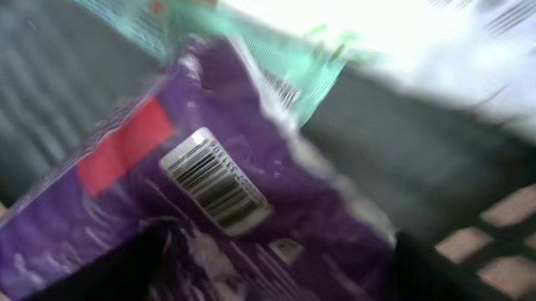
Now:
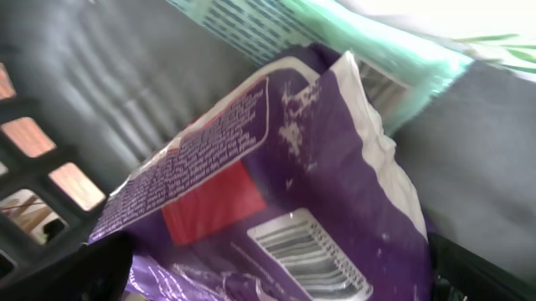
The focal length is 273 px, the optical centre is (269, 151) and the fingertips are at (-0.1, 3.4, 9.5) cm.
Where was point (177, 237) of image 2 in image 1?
[92, 186]
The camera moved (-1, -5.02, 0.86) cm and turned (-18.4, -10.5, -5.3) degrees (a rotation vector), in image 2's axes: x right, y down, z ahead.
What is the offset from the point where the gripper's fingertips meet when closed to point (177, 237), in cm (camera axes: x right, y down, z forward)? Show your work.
Match in image 1: (92, 186)
Lens distortion: small
Corrected for the turn = (92, 186) rotated by (18.4, 10.5, 5.3) degrees = (155, 85)
Parallax in y = 85 - 237 = -152 px
Pixels from centre = 85 - 151 = -66 px
Depth = (focal length · move down - pixels from centre · move ahead) / parallax = (273 · (-5.02) - (-66) · 0.86) / (-152) = (-1370.46 - (-56.76)) / (-152) = -1313.7 / (-152) = 8.6 cm
Right of the camera = (x - centre x) · depth / focal length = (177 - 269) · 8.6 / 273 = -2.9 cm
Down from the camera = (y - centre y) · depth / focal length = (237 - 151) · 8.6 / 273 = 2.7 cm
From the fingertips = (right, down, depth) - fingertips = (-2.9, 2.7, 8.6) - (-0.1, 3.4, 9.5) = (-2.8, -0.7, -0.9) cm
Would the fingertips close on that exact spot? maybe
